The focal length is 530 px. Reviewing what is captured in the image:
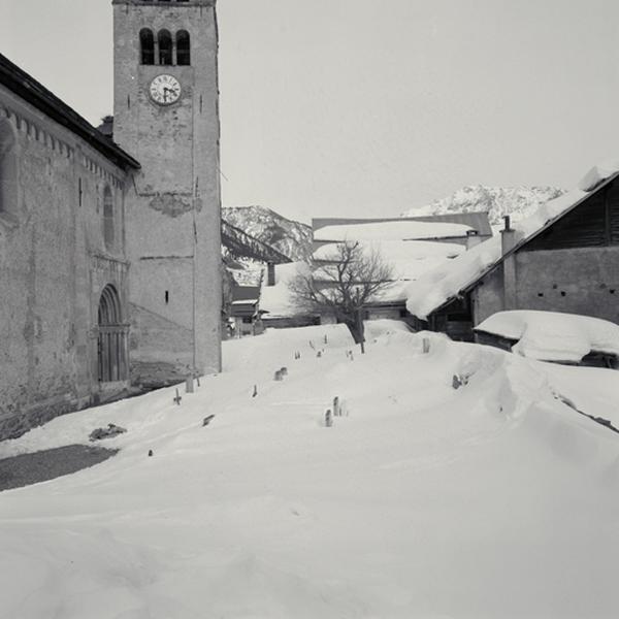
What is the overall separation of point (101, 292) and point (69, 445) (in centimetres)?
696

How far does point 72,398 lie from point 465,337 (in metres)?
15.8

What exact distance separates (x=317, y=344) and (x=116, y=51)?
54.1ft

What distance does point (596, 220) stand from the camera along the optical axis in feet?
58.9

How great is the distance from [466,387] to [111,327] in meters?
13.4

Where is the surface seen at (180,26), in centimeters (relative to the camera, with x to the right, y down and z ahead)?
(-496, -1085, 2038)

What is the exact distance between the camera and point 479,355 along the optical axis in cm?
1006

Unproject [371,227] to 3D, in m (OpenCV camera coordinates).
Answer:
(6.09, -8.00, 51.88)

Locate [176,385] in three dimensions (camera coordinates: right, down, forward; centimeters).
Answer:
(-449, 257, 1800)

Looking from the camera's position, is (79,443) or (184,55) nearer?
(79,443)

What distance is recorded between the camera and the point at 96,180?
56.2 feet

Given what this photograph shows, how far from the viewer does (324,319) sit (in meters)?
33.9

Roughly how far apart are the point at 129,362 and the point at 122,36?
1222 centimetres

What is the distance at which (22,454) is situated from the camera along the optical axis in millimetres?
11062

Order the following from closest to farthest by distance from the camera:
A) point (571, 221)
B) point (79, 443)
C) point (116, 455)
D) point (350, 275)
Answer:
point (116, 455) < point (79, 443) < point (571, 221) < point (350, 275)

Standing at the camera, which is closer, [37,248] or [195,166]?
[37,248]

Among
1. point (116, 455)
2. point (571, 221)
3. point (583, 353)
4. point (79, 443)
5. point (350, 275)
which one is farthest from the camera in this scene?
point (350, 275)

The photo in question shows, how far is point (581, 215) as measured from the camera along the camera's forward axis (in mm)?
18094

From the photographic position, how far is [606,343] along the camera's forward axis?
14.8 meters

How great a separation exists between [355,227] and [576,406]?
144ft

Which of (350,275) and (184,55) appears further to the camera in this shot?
(350,275)

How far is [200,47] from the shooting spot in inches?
802

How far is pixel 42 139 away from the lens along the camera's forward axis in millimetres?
13734
